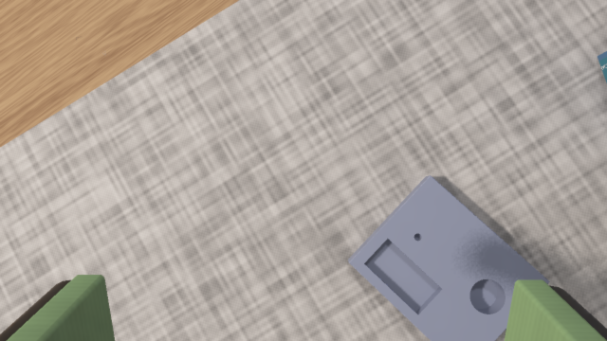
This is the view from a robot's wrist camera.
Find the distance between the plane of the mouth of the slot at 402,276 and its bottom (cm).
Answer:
0.7 centimetres
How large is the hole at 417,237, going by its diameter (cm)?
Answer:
0.4 centimetres
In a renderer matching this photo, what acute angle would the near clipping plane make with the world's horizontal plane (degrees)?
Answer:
7 deg
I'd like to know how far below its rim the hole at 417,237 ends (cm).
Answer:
0.4 centimetres
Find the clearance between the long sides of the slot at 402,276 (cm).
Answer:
2.1 centimetres
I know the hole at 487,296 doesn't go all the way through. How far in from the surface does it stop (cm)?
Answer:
1.1 centimetres
